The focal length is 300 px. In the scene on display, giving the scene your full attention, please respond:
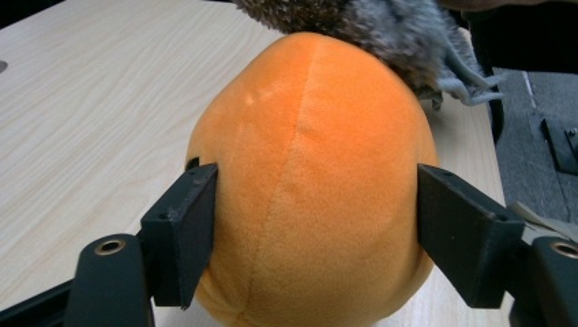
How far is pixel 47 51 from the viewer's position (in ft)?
1.149

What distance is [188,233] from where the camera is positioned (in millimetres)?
68

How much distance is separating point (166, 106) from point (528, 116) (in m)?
1.455

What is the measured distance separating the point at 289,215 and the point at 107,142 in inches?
8.78

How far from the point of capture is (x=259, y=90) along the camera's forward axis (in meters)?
0.088

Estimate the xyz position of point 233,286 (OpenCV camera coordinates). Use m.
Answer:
(-0.015, 0.034, 0.080)

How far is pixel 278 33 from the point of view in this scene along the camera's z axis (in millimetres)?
362

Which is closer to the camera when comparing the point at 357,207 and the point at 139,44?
the point at 357,207

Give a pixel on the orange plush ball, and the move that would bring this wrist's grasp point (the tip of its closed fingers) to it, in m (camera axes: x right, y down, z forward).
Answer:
(314, 184), offset (-0.004, -0.001, -0.035)

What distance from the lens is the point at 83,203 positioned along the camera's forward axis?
19.9cm

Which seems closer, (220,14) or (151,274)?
(151,274)

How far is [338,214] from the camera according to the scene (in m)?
0.078

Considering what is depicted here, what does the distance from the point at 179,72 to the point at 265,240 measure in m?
0.279

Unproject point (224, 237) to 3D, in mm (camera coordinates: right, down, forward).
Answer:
(-18, 21, 83)

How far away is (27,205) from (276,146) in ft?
0.704

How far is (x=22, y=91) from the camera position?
29.3 centimetres

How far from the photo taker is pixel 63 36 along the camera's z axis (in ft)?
1.239

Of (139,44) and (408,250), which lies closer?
(408,250)
